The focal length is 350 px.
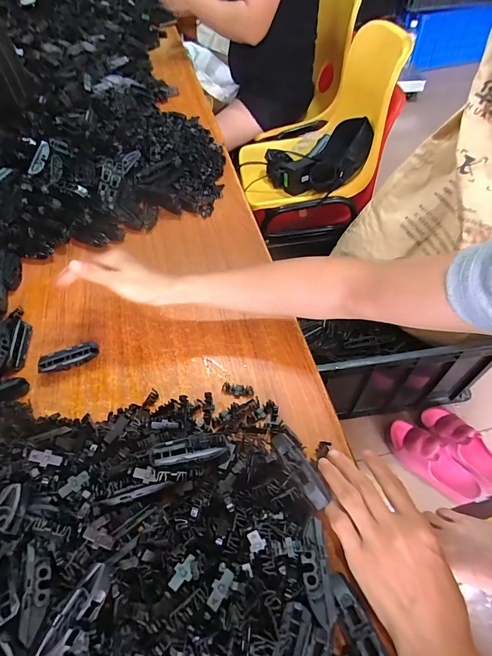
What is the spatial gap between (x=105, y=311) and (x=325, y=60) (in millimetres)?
1240

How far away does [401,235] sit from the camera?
82.2 centimetres

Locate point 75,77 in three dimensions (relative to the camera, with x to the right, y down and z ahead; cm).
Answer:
(-39.5, -57.9, 79.9)

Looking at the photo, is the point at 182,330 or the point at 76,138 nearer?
the point at 182,330

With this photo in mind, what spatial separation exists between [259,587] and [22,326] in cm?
40.5

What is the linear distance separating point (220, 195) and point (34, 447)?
1.588ft

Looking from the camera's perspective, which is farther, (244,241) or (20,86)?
(20,86)

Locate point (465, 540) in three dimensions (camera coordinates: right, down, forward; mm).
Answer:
(277, 271, 457)

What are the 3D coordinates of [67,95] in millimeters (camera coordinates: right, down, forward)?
(-408, -529, 787)

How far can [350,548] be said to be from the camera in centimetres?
28.0

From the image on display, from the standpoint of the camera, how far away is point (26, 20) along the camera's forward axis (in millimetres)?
927

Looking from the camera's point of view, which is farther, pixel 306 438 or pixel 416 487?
pixel 416 487

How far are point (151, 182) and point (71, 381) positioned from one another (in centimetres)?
38.2

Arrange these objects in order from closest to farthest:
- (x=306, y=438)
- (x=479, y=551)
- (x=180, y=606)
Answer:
(x=180, y=606), (x=306, y=438), (x=479, y=551)

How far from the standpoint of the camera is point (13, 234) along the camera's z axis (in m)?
0.562

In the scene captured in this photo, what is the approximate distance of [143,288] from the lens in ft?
1.280

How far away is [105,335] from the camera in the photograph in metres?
0.452

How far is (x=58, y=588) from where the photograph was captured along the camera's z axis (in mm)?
277

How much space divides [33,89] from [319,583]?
107.6 centimetres

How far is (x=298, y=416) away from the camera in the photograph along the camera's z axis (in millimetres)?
371

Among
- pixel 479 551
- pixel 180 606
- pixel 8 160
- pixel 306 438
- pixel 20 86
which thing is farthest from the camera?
pixel 20 86

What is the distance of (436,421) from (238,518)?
2.758ft

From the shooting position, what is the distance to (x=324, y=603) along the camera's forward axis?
254mm
